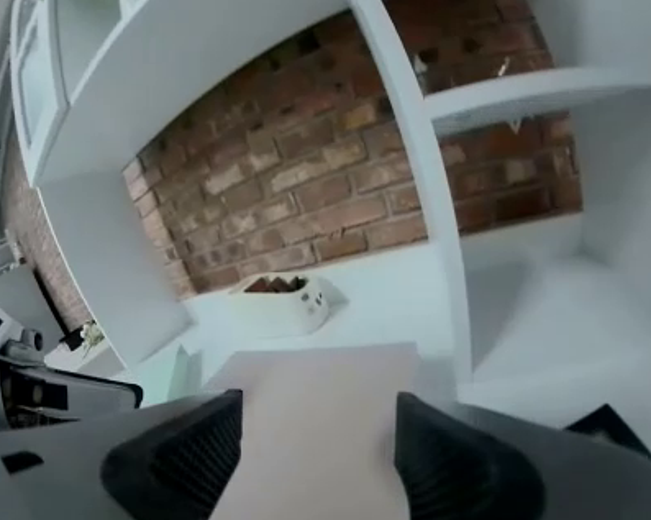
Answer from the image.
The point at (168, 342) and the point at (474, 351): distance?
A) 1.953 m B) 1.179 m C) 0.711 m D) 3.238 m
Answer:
C
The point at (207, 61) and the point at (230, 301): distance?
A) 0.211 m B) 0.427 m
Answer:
B
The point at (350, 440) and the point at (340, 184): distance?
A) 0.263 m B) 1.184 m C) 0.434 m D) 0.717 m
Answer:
C
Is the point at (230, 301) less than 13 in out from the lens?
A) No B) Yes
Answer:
A
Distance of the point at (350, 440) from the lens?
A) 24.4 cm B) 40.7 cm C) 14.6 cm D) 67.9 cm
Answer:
C
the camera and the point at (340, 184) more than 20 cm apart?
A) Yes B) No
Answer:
A
